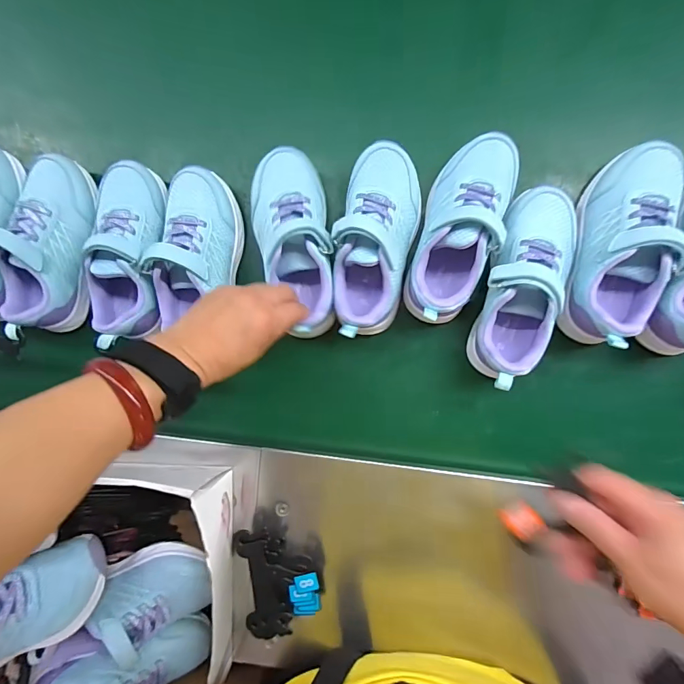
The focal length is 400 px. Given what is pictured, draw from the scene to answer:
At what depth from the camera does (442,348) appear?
1.427ft

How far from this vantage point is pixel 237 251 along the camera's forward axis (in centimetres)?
44.9

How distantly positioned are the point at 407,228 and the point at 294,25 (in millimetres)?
275

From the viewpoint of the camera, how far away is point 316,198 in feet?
1.33

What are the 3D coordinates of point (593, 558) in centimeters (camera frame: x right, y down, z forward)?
(18.2, 15.7, 28.6)

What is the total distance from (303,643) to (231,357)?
39.3 centimetres

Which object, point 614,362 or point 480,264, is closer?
point 480,264

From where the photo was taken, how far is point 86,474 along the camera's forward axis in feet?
0.82

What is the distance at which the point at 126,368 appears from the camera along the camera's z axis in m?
0.28

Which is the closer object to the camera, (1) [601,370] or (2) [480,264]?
(2) [480,264]

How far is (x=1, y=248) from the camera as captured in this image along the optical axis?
0.41m

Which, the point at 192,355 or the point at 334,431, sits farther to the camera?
the point at 334,431

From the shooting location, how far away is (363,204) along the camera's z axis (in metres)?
0.39

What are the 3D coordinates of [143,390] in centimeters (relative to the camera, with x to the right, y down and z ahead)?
(-13.3, 3.3, 27.3)

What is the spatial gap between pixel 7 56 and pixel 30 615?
61.4cm

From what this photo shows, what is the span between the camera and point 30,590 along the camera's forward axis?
334 millimetres

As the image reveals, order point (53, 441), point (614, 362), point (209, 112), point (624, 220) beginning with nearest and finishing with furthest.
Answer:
point (53, 441)
point (624, 220)
point (614, 362)
point (209, 112)

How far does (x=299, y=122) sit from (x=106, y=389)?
0.38 m

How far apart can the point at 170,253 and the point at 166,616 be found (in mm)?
349

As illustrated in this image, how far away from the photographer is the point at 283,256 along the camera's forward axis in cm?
39.1

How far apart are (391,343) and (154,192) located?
302mm

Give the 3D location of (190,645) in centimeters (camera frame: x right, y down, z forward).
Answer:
(-15.7, 31.4, 41.7)

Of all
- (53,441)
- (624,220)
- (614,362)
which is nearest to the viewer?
(53,441)
